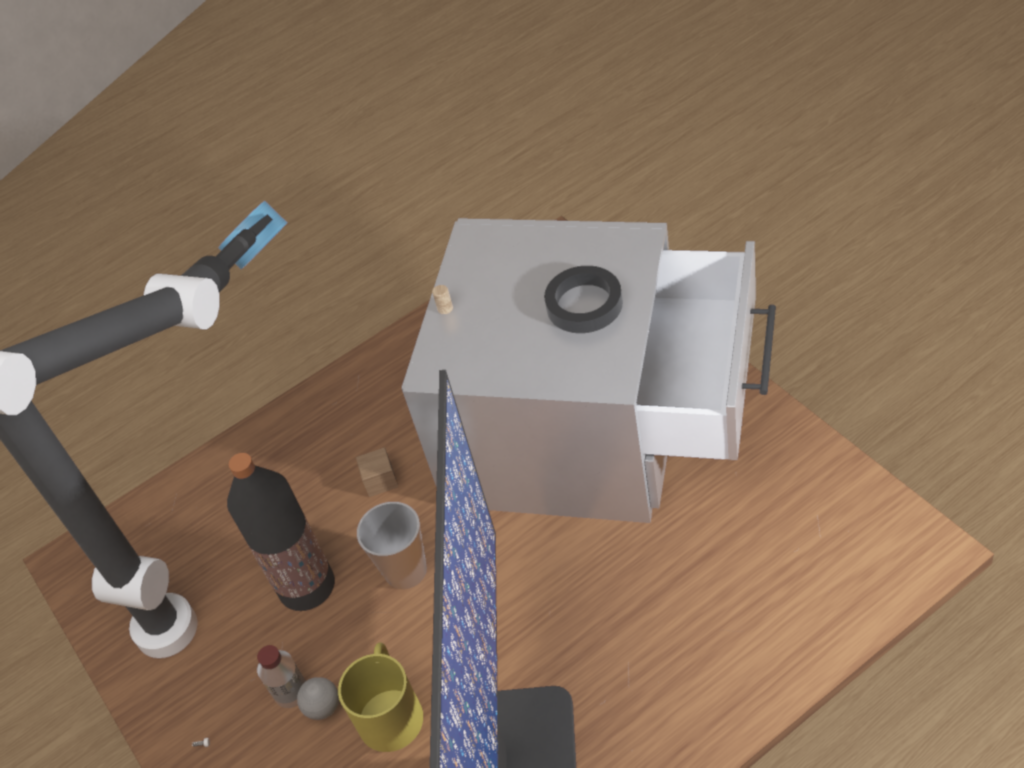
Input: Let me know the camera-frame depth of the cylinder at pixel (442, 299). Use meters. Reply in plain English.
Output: The cylinder at pixel (442, 299) is at a depth of 1.81 m.
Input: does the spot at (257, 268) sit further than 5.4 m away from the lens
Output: no
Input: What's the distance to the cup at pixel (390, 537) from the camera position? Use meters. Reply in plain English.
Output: The cup at pixel (390, 537) sits 1.88 m from the camera.
